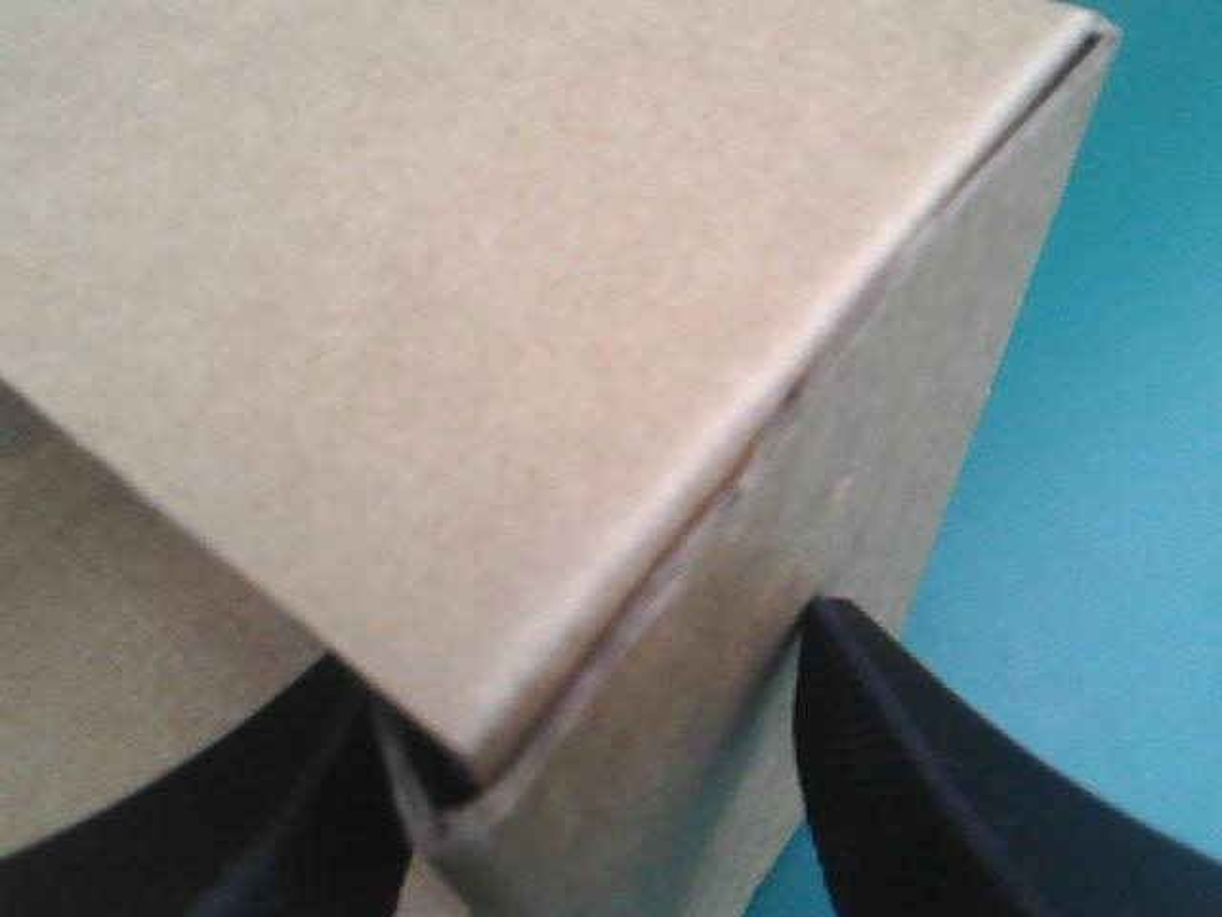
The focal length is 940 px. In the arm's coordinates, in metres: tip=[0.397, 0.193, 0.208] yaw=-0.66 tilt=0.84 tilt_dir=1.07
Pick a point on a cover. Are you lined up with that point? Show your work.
Cover: at (554, 287)
Going straight down, the gripper lands at: (619, 662)
Gap right in the picture ≈ 0.002 m
Gap up in the picture ≈ 0.020 m
Picture right, in the arm's axes = (cos(yaw), sin(yaw)) = (cos(-0.66), sin(-0.66)) = (0.790, -0.613)
Picture up, in the arm's axes = (-sin(yaw), cos(yaw)) = (0.613, 0.790)
Move = gap right * picture right + gap up * picture up = 0.002 * (0.790, -0.613) + 0.020 * (0.613, 0.790) = (0.014, 0.015) m
New position = tip + move = (0.397, 0.193) + (0.014, 0.015) = (0.411, 0.208) m
Distance to move = sqrt(0.014^2 + 0.015^2) = 0.021 m
Lined up (within 0.02 m)? 0.021 >= 0.02, so no
